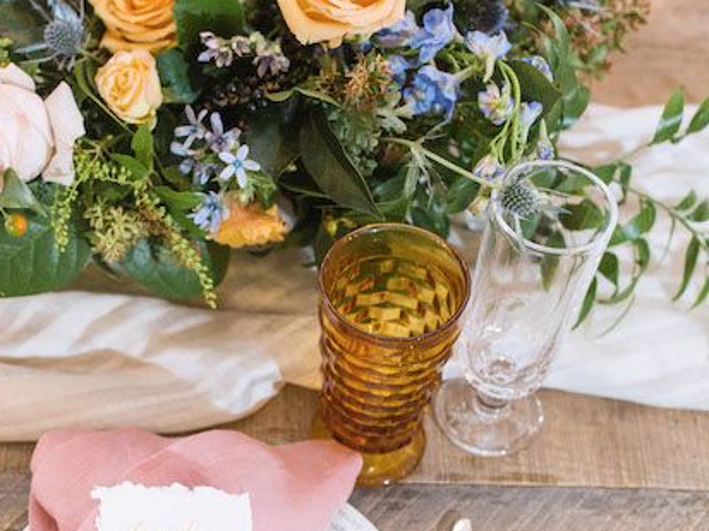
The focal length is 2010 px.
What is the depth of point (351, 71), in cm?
117.5
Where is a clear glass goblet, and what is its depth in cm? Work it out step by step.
Location: (524, 301)
Endpoints: (472, 452), (569, 160)
Size in the image = sqrt((569 - 472)^2 + (452 - 160)^2) = 308 px
True size: about 17.9 cm
Depth = focal length * true size / size in the image = 2010 * 17.9 / 308 = 116.8 cm
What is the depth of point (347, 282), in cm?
118.5
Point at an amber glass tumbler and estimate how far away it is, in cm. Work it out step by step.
Location: (385, 341)
Endpoints: (371, 485), (399, 224)
Size in the image = sqrt((399 - 371)^2 + (485 - 224)^2) = 262 px
True size: about 15.3 cm
Depth = focal length * true size / size in the image = 2010 * 15.3 / 262 = 117.4 cm
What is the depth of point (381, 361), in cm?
113.5
